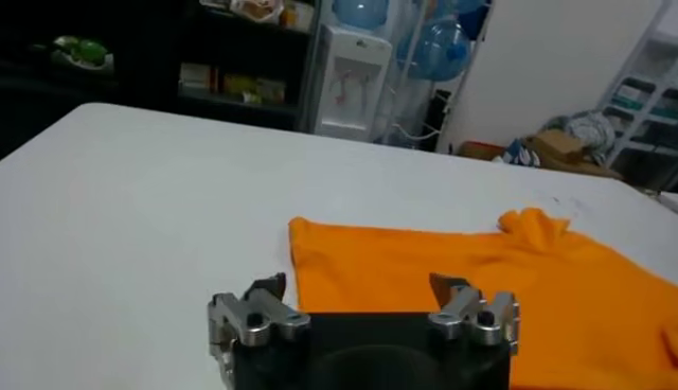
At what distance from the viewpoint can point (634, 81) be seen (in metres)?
2.27

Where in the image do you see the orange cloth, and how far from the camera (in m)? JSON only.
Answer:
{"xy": [530, 278], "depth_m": 0.430}

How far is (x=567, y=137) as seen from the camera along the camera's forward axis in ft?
7.46

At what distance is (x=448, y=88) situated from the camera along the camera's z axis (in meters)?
2.10

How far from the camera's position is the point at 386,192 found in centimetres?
53.8

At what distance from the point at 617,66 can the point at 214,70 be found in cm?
254.6

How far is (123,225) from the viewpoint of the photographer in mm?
354

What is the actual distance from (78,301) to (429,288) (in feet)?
1.05

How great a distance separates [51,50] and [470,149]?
2.22m

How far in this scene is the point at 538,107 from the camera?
92.80 inches

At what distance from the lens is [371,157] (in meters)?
0.64

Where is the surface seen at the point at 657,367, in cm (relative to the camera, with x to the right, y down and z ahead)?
(31.9, 17.1, 34.9)

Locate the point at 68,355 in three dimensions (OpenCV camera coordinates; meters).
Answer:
(-0.189, 0.110, 0.239)

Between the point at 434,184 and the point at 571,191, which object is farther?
the point at 571,191

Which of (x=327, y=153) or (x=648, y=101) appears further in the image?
(x=648, y=101)

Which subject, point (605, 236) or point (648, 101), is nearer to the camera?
point (605, 236)

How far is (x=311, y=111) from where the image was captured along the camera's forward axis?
1757 mm

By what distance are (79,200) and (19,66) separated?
1.47 metres
